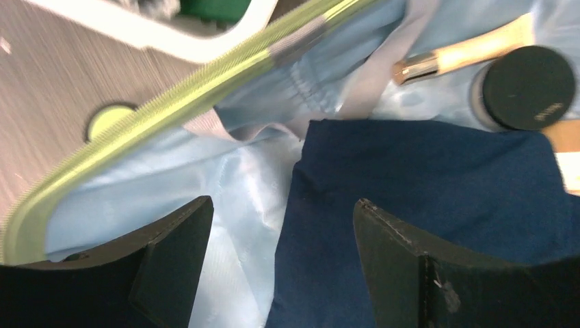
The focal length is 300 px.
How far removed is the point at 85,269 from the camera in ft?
0.188

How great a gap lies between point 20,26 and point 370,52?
33.8 centimetres

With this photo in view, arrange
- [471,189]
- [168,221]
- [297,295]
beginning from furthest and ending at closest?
[297,295], [471,189], [168,221]

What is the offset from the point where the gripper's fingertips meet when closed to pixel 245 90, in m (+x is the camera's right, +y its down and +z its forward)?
(-0.020, -0.063, 0.022)

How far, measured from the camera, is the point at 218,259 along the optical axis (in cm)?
26.9

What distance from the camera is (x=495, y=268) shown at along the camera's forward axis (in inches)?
2.01

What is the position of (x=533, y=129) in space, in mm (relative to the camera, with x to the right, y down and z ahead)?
(182, -28, 215)

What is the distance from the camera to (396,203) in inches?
9.03

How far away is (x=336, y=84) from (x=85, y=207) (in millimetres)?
199

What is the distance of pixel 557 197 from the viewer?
0.192 meters

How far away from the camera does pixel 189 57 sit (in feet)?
0.541

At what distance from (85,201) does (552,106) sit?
33.3 centimetres

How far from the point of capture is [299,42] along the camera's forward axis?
0.145 m

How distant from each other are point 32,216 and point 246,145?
0.142m

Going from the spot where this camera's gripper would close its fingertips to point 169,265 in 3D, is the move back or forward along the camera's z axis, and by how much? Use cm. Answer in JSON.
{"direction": "back", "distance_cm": 5.3}

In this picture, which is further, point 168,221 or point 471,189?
point 471,189

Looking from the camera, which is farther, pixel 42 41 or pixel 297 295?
pixel 42 41

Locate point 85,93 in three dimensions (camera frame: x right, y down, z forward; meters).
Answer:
(-0.196, -0.072, 0.286)

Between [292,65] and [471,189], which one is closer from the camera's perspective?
[292,65]

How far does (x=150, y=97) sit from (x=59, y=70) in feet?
0.324

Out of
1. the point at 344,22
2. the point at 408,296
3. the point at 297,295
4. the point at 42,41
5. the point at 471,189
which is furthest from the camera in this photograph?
the point at 42,41

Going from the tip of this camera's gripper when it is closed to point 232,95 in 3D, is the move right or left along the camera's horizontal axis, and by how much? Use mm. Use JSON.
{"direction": "left", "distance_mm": 27}

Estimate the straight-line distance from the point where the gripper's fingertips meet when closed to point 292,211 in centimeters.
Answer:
8.5

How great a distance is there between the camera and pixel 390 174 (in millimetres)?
224

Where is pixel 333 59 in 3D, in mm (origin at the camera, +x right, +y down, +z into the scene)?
(30, -70, 190)

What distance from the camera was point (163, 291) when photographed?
92 mm

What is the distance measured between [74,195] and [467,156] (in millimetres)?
260
